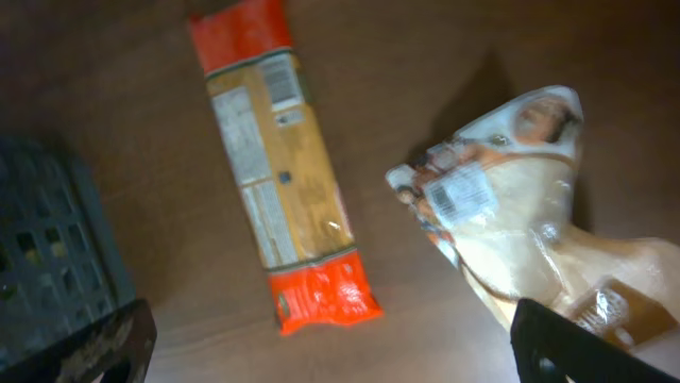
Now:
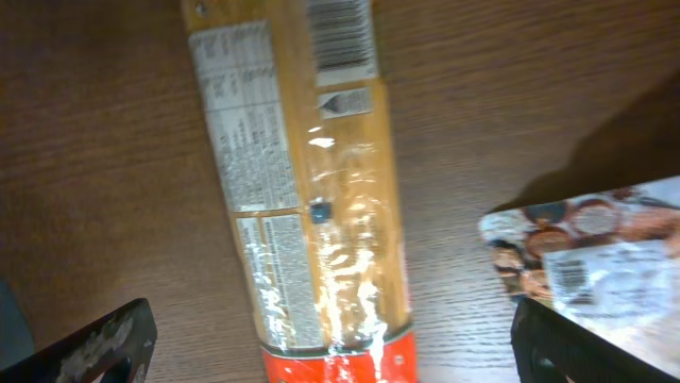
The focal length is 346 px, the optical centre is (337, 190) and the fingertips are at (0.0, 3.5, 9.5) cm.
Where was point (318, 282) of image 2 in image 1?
[289, 219]
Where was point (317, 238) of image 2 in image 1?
[285, 192]
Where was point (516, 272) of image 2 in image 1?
[412, 203]
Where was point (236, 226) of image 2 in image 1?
[242, 193]
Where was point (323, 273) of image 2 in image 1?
[291, 213]
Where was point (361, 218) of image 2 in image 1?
[307, 178]
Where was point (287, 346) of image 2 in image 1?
[277, 265]
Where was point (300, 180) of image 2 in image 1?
[270, 161]
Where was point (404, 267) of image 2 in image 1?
[340, 207]
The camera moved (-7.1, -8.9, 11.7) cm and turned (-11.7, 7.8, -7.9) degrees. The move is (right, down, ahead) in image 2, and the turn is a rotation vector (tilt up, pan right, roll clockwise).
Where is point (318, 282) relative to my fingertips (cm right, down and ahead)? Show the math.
Same point in image 1: (289, 219)
Lens distortion: small
With the camera's turn undone = (289, 219) rotated by (11.7, -7.8, 7.9) degrees = (241, 138)
Disparity in y = 138 - 282 = -144 px
Pixels from centre = 138 - 190 = -52 px
Depth = (focal length * move down - pixels from centre * move ahead) / disparity = (346 * (-8.9) - (-52) * 11.7) / (-144) = (-3079.4 - (-608.4)) / (-144) = -2471 / (-144) = 17.2 cm
Right of the camera = (x - centre x) * depth / focal length = (318 - 337) * 17.2 / 346 = -0.9 cm
Down from the camera = (y - centre y) * depth / focal length = (282 - 190) * 17.2 / 346 = 4.6 cm
Offset = (right, down, depth) - fingertips = (-0.9, 4.6, 17.2) - (0.0, 3.5, 9.5) = (-0.9, 1.1, 7.7) cm
Between the fingers? no
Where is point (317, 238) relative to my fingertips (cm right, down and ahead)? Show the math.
Same point in image 1: (285, 192)
Lens distortion: small
With the camera's turn undone = (285, 192) rotated by (11.7, -7.8, 7.9) degrees = (239, 108)
Disparity in y = 108 - 238 = -130 px
Pixels from centre = 108 - 190 = -82 px
Depth = (focal length * move down - pixels from centre * move ahead) / disparity = (346 * (-8.9) - (-82) * 11.7) / (-130) = (-3079.4 - (-959.4)) / (-130) = -2120 / (-130) = 16.3 cm
Right of the camera = (x - centre x) * depth / focal length = (317 - 337) * 16.3 / 346 = -0.9 cm
Down from the camera = (y - centre y) * depth / focal length = (238 - 190) * 16.3 / 346 = 2.3 cm
Offset = (right, down, depth) - fingertips = (-0.9, 2.3, 16.3) - (0.0, 3.5, 9.5) = (-0.9, -1.2, 6.8) cm
Between the fingers? no
